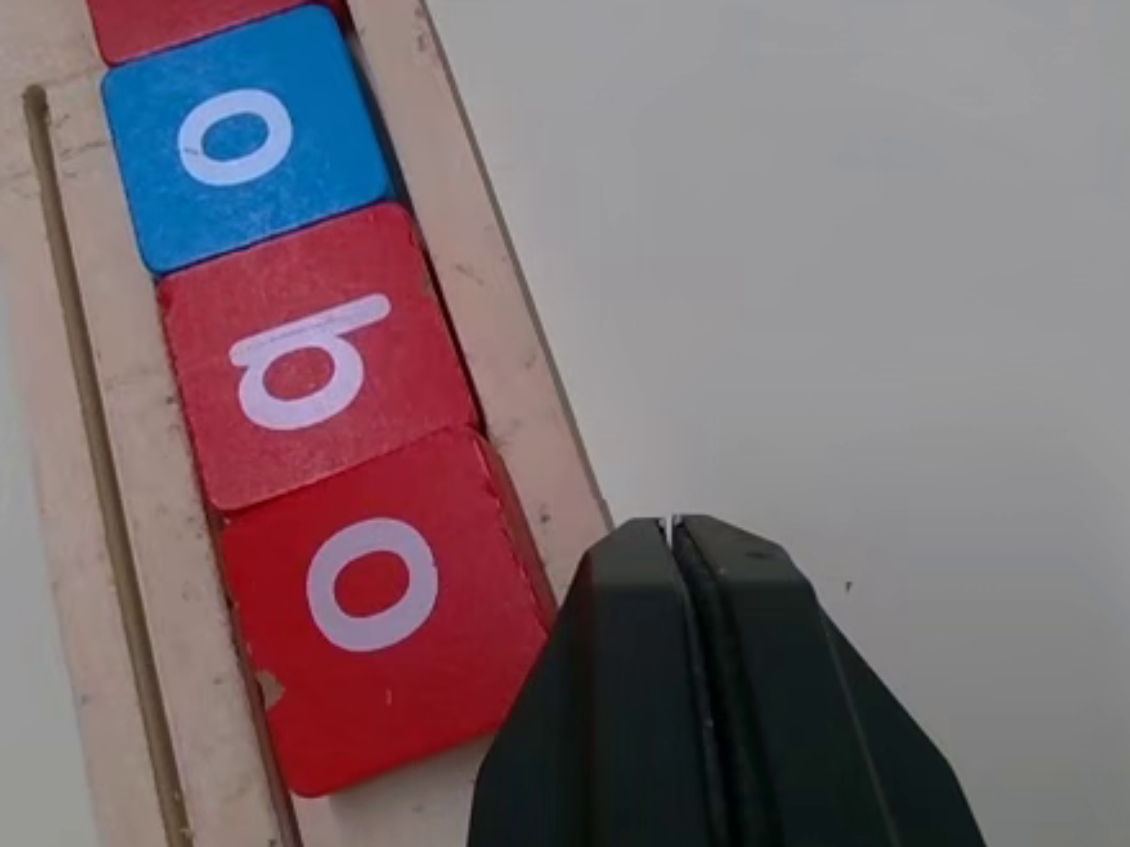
the blue block measured width - 0.029 m
